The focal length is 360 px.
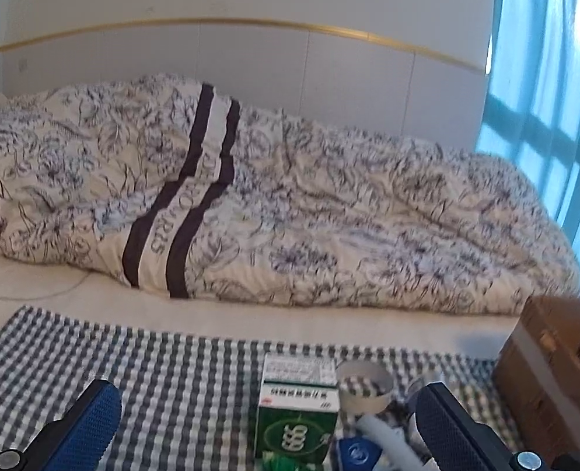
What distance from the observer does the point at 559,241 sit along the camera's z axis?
0.722 m

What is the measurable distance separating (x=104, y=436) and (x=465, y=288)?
0.660 meters

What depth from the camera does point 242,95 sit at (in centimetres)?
123.6

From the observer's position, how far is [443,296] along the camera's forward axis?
1.998 feet

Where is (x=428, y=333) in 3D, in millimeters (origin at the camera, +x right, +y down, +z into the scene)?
(242, 163, 573)

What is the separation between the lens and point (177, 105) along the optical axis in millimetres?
837

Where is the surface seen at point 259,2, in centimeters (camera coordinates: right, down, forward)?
(-9.4, -85.8, 111.3)

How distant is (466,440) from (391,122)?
1.349 meters

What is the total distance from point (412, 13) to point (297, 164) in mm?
825

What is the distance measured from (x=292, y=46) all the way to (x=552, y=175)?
1.323m

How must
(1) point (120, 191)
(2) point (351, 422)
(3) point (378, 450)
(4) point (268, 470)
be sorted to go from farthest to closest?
(1) point (120, 191) > (2) point (351, 422) > (3) point (378, 450) > (4) point (268, 470)

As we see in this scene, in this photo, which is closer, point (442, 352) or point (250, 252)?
point (442, 352)

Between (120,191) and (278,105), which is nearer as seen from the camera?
(120,191)

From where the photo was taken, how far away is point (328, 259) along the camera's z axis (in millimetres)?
625

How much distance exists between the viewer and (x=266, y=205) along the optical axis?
825mm

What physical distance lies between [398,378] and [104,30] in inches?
58.48

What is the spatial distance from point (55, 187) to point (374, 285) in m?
0.691

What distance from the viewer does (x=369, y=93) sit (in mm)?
1243

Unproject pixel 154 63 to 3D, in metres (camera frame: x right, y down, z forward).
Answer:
(-0.489, -0.661, 1.172)

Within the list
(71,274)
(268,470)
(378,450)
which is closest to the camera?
(268,470)

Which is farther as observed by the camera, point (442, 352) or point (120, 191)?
point (120, 191)

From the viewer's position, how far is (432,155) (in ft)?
3.003

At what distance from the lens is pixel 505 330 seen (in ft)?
1.958
